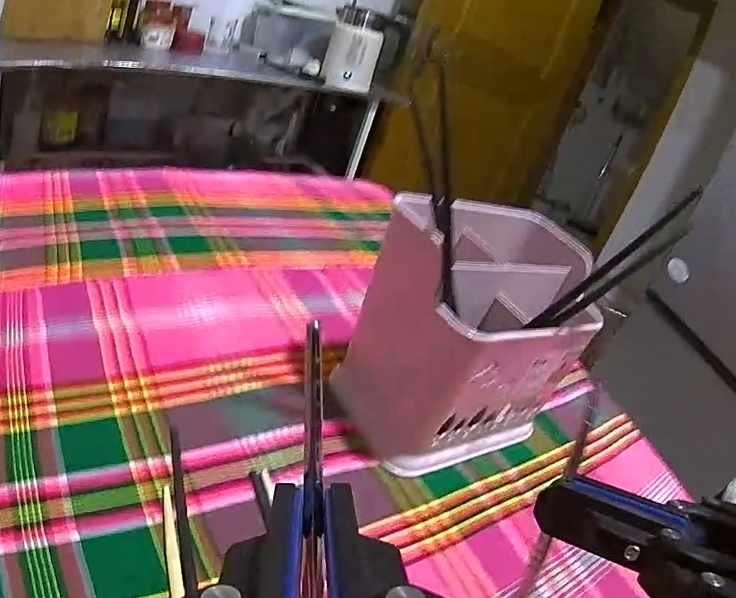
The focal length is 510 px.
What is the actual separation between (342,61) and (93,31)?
716 mm

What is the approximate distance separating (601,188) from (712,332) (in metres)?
3.087

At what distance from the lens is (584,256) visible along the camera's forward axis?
0.345m

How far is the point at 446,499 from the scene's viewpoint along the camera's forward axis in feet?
0.972

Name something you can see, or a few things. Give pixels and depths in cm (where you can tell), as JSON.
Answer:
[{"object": "thin metal chopstick", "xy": [312, 393]}, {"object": "steel counter", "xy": [174, 66], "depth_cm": 105.8}, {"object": "pink utensil basket", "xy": [455, 360], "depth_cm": 26.1}]

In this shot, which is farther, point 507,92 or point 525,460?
point 507,92

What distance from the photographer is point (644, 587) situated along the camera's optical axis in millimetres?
112

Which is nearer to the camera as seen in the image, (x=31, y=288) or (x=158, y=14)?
(x=31, y=288)

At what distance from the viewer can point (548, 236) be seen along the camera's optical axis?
0.367 m

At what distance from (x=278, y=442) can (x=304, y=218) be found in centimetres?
33.1

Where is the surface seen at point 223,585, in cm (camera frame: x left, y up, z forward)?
(2.5, -5.1, 7.8)

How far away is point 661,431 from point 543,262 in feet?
3.254

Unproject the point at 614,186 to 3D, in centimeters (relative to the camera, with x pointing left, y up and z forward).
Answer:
(-196.4, 93.9, 365.7)

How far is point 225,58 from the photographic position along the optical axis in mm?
1311

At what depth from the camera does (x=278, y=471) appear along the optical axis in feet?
0.893

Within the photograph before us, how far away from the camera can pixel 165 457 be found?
253 mm

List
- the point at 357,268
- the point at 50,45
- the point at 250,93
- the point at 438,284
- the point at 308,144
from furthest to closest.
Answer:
the point at 308,144 → the point at 250,93 → the point at 50,45 → the point at 357,268 → the point at 438,284

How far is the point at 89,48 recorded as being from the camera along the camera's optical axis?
42.22 inches
